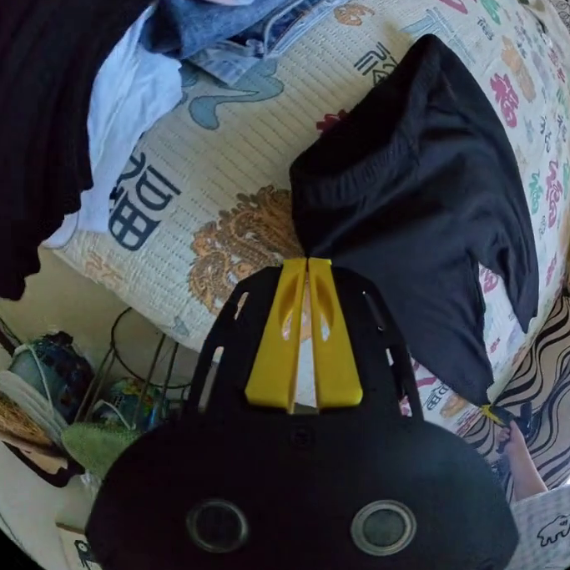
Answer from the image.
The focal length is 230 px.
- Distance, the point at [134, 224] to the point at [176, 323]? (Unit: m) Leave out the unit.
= 0.13
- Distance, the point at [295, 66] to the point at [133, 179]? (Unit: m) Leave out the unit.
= 0.23
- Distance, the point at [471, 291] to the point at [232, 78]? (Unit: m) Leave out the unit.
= 0.52
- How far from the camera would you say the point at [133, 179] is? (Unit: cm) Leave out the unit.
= 22
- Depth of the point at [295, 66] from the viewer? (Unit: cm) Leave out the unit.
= 20
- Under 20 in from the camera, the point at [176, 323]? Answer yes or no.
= Yes.
